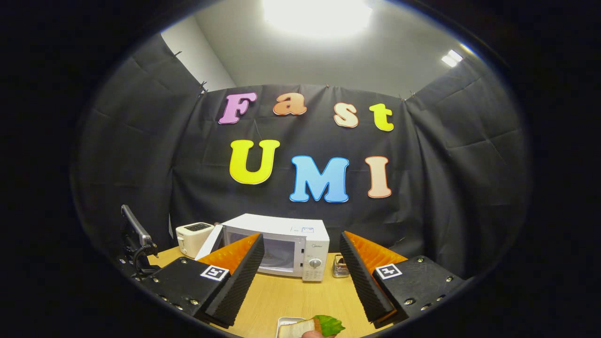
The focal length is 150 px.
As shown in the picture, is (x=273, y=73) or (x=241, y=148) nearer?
(x=241, y=148)

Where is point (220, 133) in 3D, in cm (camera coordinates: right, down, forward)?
(-56.5, -30.1, 90.8)

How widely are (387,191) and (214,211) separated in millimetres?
1118

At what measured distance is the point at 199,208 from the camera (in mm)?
807

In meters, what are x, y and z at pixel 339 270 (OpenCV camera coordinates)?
(0.155, 0.466, 0.487)

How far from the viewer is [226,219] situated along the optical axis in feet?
2.638

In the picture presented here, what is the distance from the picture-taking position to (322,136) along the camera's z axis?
0.937 metres

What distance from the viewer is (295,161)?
2.942ft

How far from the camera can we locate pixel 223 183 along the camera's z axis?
2.767 feet

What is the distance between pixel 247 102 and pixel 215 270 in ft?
3.851

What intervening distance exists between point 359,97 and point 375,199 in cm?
89.3

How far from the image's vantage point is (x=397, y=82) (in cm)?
166.3

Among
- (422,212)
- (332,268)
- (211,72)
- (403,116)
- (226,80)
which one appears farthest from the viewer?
(226,80)

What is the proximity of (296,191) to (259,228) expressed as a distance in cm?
39.1

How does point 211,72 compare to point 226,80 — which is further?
point 226,80

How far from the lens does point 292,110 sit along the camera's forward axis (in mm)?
964

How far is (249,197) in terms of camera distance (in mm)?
840

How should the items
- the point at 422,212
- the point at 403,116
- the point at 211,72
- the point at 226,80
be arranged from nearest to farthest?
the point at 422,212 < the point at 403,116 < the point at 211,72 < the point at 226,80

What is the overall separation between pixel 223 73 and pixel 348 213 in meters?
2.753

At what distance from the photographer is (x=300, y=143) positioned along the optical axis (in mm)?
921

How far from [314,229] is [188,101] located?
134.1 cm

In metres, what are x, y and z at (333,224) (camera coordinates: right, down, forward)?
(0.183, 0.354, 0.838)
